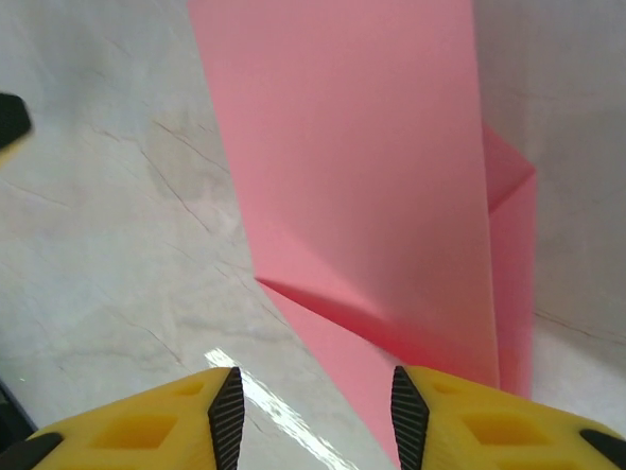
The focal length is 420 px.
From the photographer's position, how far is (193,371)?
190mm

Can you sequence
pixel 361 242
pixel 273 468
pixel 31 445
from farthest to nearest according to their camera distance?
1. pixel 273 468
2. pixel 361 242
3. pixel 31 445

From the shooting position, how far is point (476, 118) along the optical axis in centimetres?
11.0

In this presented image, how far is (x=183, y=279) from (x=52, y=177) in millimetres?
115

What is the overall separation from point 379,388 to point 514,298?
0.056 meters

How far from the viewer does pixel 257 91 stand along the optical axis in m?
0.156

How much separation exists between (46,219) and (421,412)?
0.251 m

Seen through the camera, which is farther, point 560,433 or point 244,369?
point 244,369

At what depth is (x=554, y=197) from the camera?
10.3cm

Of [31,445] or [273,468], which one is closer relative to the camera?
[31,445]

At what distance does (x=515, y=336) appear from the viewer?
0.112 m

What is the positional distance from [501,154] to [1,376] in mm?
385

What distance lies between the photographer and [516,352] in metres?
0.112

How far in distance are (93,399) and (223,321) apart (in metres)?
0.132

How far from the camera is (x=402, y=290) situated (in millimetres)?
134

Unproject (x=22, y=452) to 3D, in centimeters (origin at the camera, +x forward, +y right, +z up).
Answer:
(6.0, -4.2, -3.1)

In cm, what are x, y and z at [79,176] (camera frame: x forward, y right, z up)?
(21.8, -12.4, 3.1)

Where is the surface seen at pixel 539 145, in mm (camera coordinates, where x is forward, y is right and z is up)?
(103, 56, 22)

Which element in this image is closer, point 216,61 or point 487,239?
point 487,239

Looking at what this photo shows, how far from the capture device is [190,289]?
0.182 metres

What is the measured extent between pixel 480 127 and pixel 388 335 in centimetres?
7.1

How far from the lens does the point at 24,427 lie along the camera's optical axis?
30.3 cm

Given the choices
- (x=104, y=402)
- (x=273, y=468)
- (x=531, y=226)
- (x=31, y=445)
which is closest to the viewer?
(x=31, y=445)
